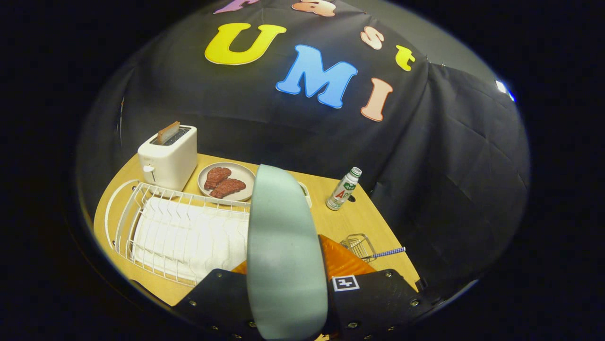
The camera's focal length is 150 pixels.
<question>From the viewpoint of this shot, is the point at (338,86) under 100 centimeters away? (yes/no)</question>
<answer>yes</answer>
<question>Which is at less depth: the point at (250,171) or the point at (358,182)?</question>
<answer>Of the two, the point at (250,171) and the point at (358,182), the one nearest the camera is the point at (250,171).</answer>
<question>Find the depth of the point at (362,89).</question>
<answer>The point at (362,89) lies at roughly 65.9 centimeters from the camera.</answer>
